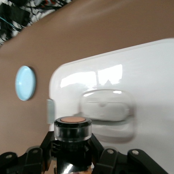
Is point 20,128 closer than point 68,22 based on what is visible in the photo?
No

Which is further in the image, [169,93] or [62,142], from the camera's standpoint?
[169,93]

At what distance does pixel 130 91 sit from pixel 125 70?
0.04m

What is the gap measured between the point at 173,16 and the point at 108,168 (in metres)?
0.38

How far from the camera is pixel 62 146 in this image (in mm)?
120

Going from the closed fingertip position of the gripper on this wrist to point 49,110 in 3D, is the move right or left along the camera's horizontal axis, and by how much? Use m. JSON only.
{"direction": "left", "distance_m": 0.080}

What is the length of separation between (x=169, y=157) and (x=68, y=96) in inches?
8.58

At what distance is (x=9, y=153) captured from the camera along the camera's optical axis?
0.11m

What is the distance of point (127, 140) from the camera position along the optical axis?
23.8 cm

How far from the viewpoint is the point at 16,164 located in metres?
0.10

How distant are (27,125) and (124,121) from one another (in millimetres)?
630

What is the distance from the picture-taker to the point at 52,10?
24.60 inches

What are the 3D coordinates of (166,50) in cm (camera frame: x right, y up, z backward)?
(11.5, 5.3, -20.7)

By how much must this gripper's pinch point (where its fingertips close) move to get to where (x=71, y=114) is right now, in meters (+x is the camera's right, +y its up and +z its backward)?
(-0.017, -0.003, -0.156)

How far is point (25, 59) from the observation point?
759mm

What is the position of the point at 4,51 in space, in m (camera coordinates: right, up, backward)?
(-0.578, 0.247, -0.950)

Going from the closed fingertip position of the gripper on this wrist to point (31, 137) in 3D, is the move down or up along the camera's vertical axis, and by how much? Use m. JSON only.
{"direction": "down", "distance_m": 0.193}

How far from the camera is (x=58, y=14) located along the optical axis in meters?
0.60

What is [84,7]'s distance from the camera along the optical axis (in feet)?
1.67

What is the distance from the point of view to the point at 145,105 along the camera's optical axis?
222mm

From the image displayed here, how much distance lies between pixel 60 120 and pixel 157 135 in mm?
151

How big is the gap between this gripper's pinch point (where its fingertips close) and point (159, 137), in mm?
131

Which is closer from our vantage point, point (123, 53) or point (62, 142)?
point (62, 142)

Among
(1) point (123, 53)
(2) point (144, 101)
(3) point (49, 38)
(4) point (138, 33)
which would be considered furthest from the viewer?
(3) point (49, 38)

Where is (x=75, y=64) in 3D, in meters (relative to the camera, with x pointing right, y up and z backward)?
(-0.026, 0.049, -0.316)

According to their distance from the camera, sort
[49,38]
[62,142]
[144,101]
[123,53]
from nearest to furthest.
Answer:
[62,142], [144,101], [123,53], [49,38]

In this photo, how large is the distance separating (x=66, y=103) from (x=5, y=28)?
856 millimetres
